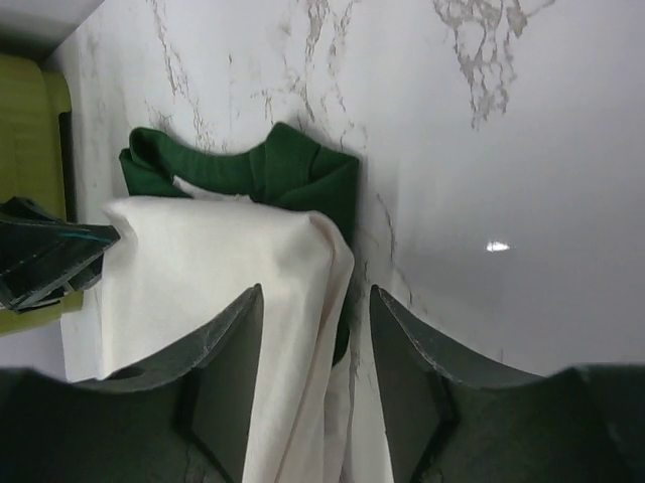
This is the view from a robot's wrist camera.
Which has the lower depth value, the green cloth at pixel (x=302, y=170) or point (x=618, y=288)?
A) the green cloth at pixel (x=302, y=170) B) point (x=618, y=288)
B
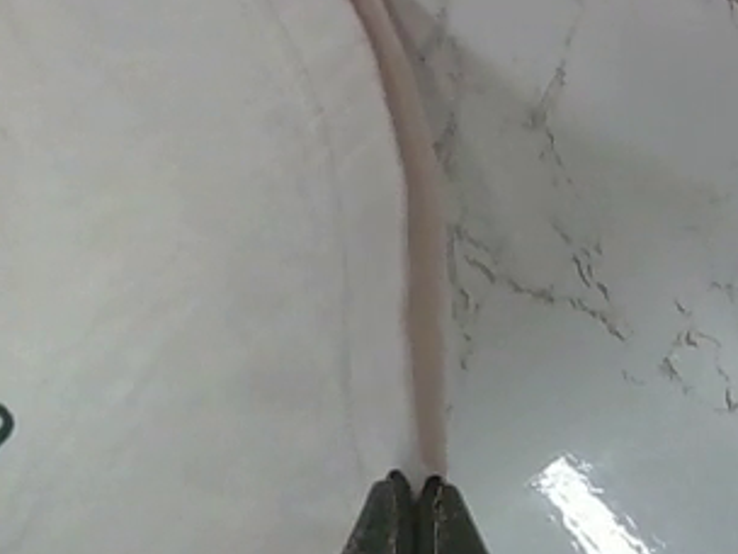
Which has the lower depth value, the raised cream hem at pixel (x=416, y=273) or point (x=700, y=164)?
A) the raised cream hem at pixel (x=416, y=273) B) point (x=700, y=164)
B
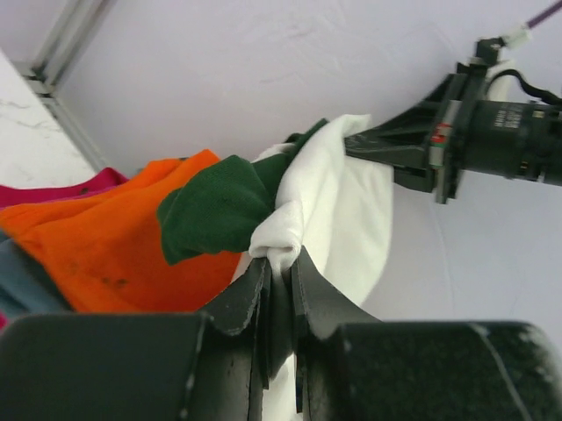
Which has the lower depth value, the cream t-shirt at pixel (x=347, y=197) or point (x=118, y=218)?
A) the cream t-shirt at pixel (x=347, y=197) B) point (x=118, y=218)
B
